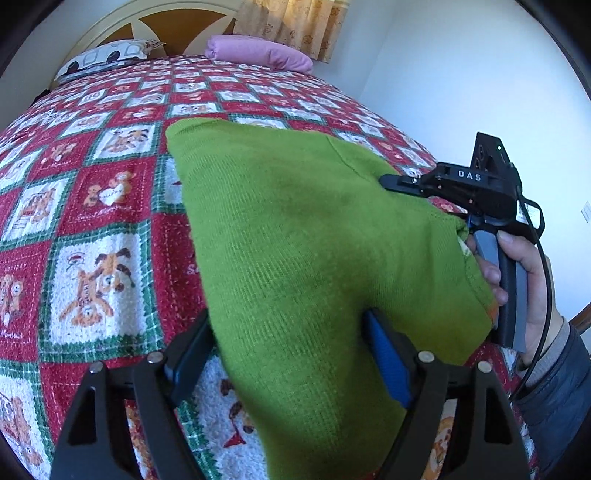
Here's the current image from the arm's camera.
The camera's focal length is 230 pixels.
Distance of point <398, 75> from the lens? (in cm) I'd say 127.2cm.
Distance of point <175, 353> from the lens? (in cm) I'd say 7.0cm.
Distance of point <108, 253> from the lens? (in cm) I'd say 11.7cm.
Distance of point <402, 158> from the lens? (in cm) I'd say 40.0cm.
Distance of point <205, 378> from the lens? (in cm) I'd say 9.5cm.
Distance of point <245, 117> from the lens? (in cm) I'd say 28.9cm.
